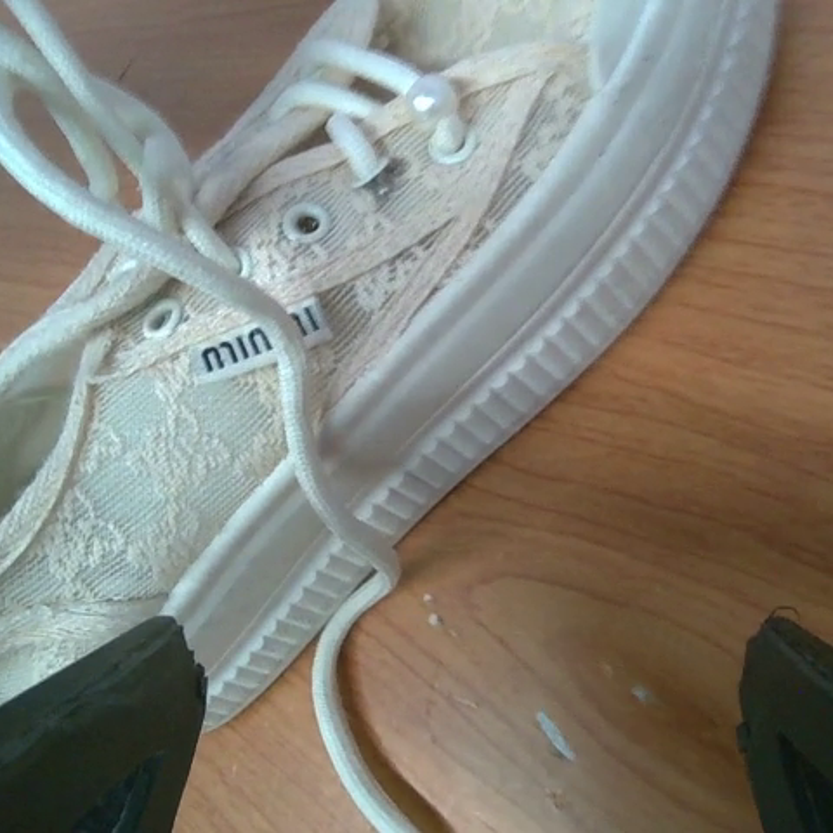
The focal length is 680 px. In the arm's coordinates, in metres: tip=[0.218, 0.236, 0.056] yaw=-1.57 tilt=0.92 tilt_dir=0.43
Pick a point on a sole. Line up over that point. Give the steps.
Sole: pixel (259, 597)
Going straight down, the gripper lands at: (583, 661)
Gap right in the image ~ -0.063 m
Gap up in the image ~ 0.013 m
Image right, in the arm's axes = (cos(yaw), sin(yaw)) = (cos(-1.57), sin(-1.57)) = (0.001, -1.000)
Image up, in the arm's axes = (-sin(yaw), cos(yaw)) = (1.000, 0.001)
Move = gap right * image right + gap up * image up = -0.063 * (0.001, -1.000) + 0.013 * (1.000, 0.001) = (0.013, 0.063) m
Target = tip + move = (0.218, 0.236) + (0.013, 0.063) = (0.231, 0.299) m
Length of the move = sqrt(0.013**2 + 0.063**2) = 0.064 m
Lined up already (within 0.02 m)? 0.064 >= 0.02, so no
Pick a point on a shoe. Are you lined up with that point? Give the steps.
Shoe: pixel (294, 346)
Going straight down, the gripper lands at: (583, 661)
Gap right in the image ~ -0.029 m
Gap up in the image ~ 0.051 m
Image right, in the arm's axes = (cos(yaw), sin(yaw)) = (cos(-1.57), sin(-1.57)) = (0.001, -1.000)
Image up, in the arm's axes = (-sin(yaw), cos(yaw)) = (1.000, 0.001)
Move = gap right * image right + gap up * image up = -0.029 * (0.001, -1.000) + 0.051 * (1.000, 0.001) = (0.051, 0.029) m
Target = tip + move = (0.218, 0.236) + (0.051, 0.029) = (0.269, 0.265) m
Length of the move = sqrt(0.051**2 + 0.029**2) = 0.059 m
Lined up (within 0.02 m)? 0.059 >= 0.02, so no
